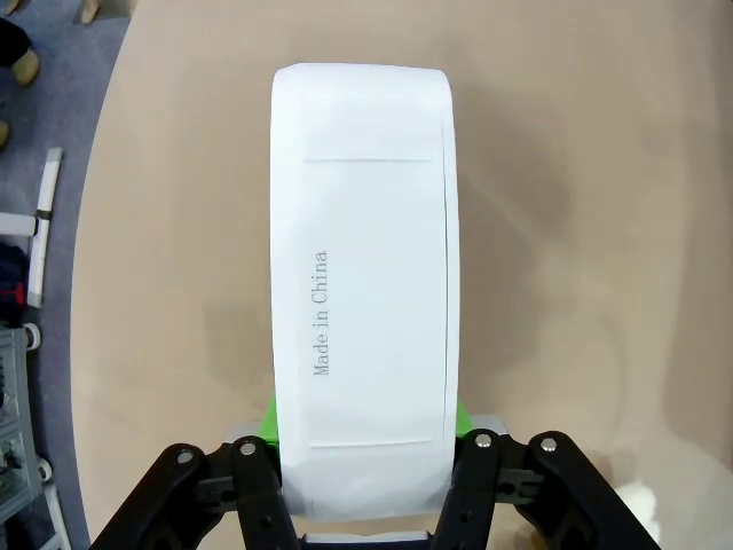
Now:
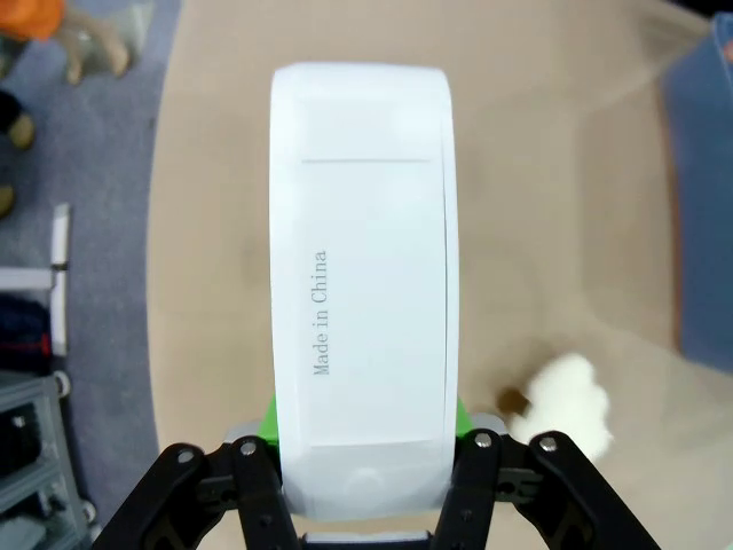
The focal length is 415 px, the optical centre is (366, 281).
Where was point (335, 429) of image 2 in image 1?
moved
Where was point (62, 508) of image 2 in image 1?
[18, 465]
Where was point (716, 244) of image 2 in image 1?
out of view
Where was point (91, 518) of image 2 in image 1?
[46, 477]
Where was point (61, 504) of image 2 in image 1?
[17, 461]
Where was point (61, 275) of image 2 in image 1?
[44, 223]
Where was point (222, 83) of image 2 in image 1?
[206, 24]
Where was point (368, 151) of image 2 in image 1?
moved
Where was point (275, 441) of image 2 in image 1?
on the gripper
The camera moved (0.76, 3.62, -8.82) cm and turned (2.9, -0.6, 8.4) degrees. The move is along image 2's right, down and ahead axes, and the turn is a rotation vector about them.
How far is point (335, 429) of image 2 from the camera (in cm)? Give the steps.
In image 1: it moved, so can't triangulate
Depth ≈ 10.6 cm
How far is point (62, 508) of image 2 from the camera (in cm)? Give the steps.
In image 1: (18, 465)
Lens distortion: too large to triangulate
Depth ≈ 92.5 cm
